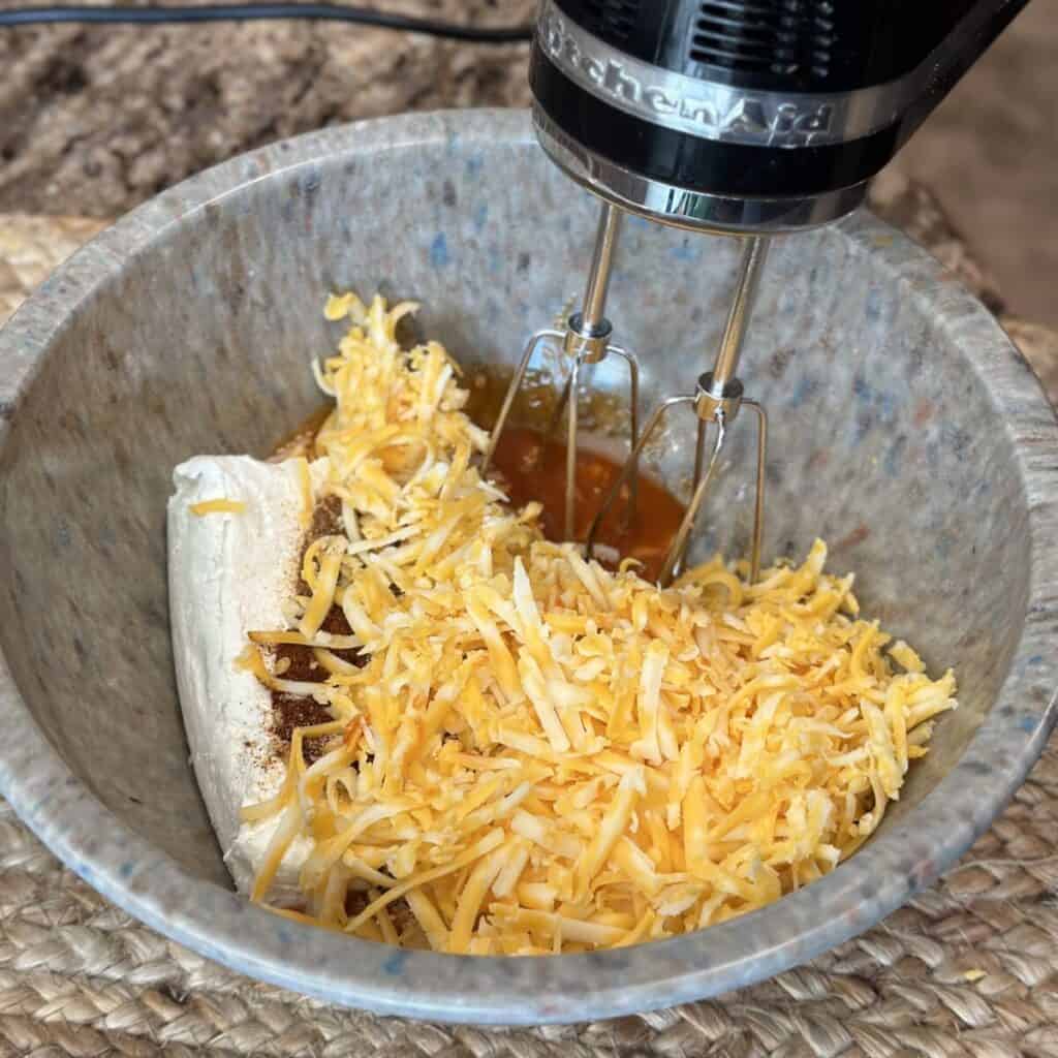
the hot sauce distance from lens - 57.6 centimeters
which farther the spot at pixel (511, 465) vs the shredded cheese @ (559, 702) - the spot at pixel (511, 465)
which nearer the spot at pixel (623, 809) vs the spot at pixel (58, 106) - the spot at pixel (623, 809)
